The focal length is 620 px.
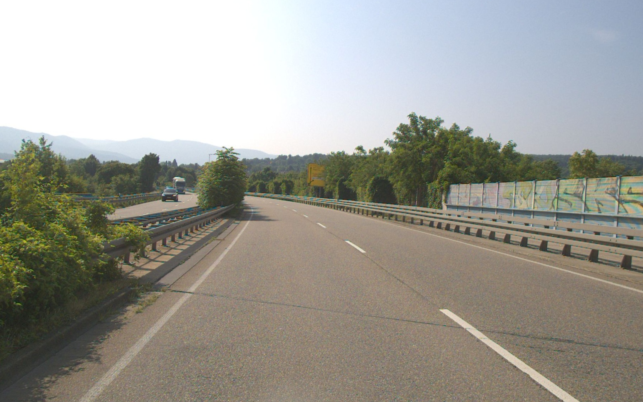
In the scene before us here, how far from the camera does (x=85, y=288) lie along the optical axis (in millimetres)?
8535

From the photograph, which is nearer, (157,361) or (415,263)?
(157,361)

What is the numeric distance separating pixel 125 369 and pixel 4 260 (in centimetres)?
134

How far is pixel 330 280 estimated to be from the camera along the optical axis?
1102 centimetres

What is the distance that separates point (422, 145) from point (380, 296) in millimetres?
34917

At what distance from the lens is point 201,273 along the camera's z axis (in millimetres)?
11693

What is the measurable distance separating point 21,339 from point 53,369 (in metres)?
0.49

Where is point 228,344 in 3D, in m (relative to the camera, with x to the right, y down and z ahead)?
(-0.95, 1.40, 6.33)

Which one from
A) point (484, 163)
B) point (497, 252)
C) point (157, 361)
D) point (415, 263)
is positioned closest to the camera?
point (157, 361)

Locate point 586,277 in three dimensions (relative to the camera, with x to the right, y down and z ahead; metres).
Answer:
(4.90, 1.34, 11.63)

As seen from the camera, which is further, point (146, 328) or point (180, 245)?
point (180, 245)

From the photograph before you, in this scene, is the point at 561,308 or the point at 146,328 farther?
the point at 561,308

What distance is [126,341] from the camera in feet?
21.4

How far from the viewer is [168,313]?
25.8ft

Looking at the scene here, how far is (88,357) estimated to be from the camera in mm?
5712

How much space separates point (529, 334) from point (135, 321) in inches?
178

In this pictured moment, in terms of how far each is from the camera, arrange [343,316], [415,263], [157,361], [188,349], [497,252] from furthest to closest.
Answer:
[497,252] → [415,263] → [343,316] → [188,349] → [157,361]

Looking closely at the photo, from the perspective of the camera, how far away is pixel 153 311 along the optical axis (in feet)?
26.3

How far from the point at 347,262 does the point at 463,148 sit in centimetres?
2448

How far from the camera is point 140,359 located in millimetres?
5726

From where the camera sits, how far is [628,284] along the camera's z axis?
35.3ft

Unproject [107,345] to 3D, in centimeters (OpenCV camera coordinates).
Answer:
(-216, 139, 622)

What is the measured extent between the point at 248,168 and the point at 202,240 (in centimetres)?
1924
